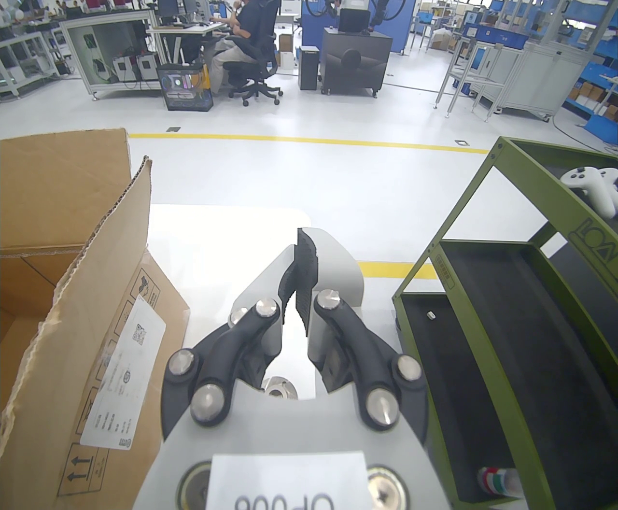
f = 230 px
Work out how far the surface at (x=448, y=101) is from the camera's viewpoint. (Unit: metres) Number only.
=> 3.149
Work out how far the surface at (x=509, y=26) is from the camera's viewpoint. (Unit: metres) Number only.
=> 2.338
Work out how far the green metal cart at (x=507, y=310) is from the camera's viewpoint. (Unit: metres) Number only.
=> 0.592
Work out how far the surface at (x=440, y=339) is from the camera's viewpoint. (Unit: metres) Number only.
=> 0.824
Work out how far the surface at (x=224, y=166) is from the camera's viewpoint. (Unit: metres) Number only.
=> 1.810
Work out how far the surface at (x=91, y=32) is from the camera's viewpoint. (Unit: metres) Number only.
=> 2.423
